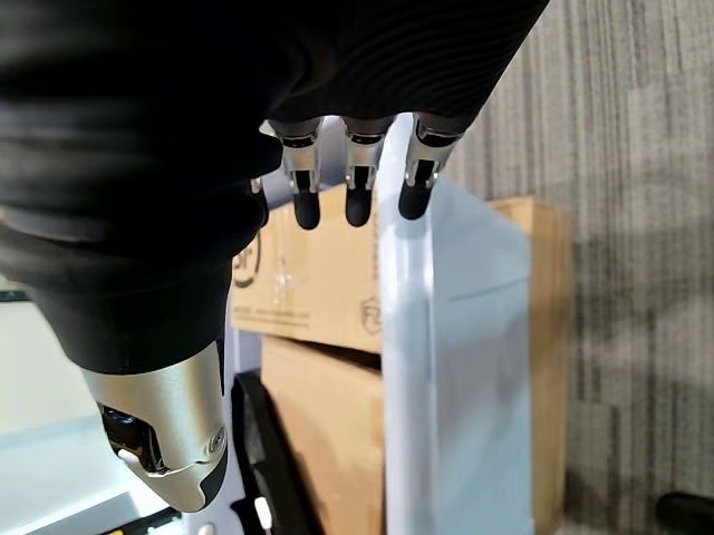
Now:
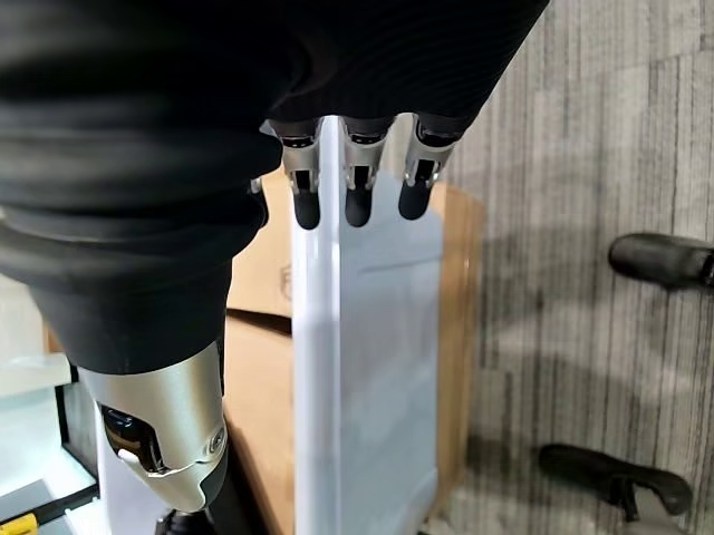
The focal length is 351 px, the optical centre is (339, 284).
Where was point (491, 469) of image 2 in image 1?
[595, 519]
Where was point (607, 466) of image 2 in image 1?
out of view
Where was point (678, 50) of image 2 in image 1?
out of view
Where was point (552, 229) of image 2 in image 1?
[662, 240]
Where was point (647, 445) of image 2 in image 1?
out of view
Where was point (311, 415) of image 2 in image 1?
[413, 471]
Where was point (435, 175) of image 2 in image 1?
on the gripper
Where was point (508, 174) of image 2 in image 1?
[601, 181]
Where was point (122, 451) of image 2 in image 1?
on the gripper
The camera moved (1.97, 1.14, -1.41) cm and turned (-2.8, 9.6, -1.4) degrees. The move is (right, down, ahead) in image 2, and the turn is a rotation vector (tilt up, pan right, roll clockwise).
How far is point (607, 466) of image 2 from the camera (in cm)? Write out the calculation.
Same point in image 1: out of view, so can't triangulate
Depth ~ 50.1 cm
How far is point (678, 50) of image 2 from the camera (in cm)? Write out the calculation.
Same point in image 1: out of view, so can't triangulate
Depth ~ 46.8 cm
